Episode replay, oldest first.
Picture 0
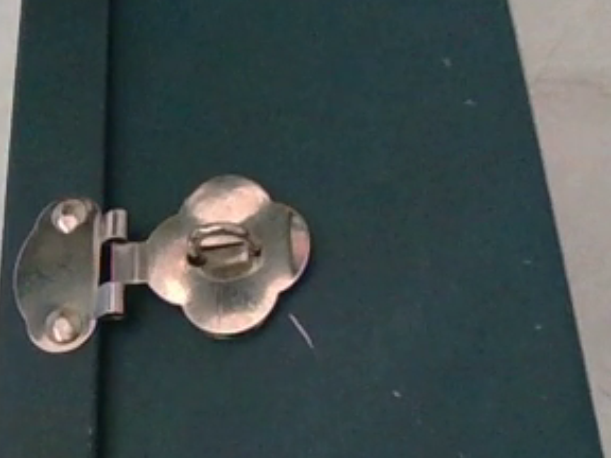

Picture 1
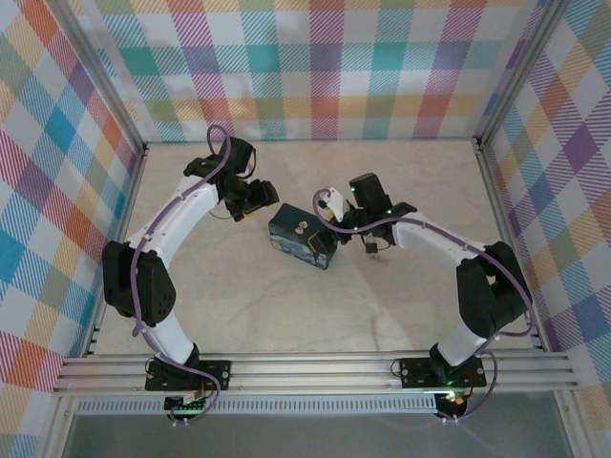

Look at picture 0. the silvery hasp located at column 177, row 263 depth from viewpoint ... 11 cm
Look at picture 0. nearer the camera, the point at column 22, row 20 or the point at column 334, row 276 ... the point at column 334, row 276
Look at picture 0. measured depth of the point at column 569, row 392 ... 10 cm
